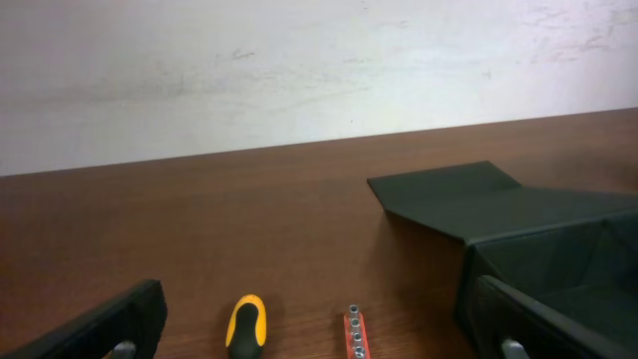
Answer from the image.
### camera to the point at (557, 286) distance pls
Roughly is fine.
0.29m

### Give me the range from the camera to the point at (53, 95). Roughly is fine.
0.52m

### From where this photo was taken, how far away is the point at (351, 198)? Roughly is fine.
0.45m

